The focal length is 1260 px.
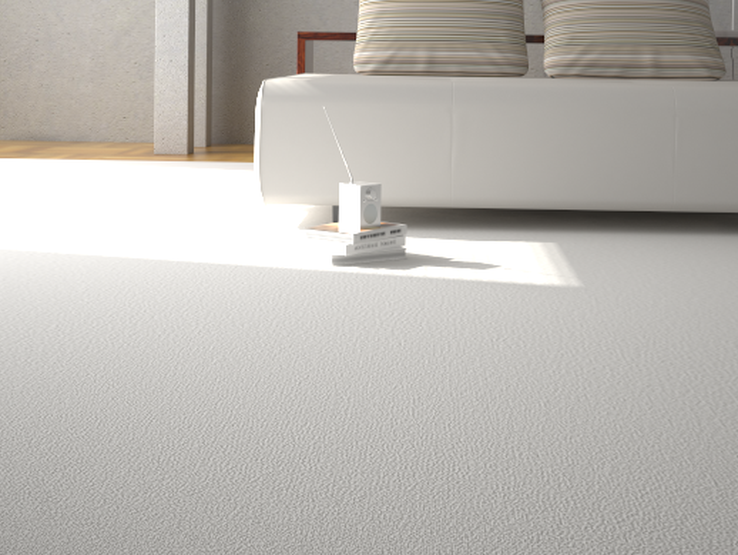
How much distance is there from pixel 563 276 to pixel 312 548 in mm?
2052

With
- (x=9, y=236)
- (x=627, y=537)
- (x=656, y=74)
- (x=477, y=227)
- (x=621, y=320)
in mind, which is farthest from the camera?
(x=656, y=74)

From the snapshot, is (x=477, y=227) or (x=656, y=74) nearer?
(x=477, y=227)

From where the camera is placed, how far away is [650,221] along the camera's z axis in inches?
187

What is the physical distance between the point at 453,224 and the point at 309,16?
4.00 meters

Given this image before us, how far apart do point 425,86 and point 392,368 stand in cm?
202

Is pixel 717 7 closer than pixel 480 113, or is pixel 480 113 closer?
pixel 480 113

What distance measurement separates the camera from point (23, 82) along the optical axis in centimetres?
841

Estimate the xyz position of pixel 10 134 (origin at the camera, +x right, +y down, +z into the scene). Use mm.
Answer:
(-2406, -957, 8480)

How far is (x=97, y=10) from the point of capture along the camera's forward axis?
327 inches

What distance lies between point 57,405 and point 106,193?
3.31 meters

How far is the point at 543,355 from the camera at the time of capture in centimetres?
265

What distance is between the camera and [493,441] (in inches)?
82.0

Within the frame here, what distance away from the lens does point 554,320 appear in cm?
300

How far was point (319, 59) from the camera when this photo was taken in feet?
27.2

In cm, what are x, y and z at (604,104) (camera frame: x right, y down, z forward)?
(82, -59, 431)

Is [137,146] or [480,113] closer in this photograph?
[480,113]

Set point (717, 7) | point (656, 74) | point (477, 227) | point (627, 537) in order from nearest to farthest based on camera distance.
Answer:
point (627, 537) < point (477, 227) < point (656, 74) < point (717, 7)

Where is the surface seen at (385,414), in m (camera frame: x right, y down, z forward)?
(0.03, 0.23, 2.23)

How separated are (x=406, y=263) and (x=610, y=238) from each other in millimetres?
888

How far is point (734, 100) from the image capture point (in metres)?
4.29

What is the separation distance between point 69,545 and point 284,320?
1347mm

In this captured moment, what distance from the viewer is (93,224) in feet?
14.8
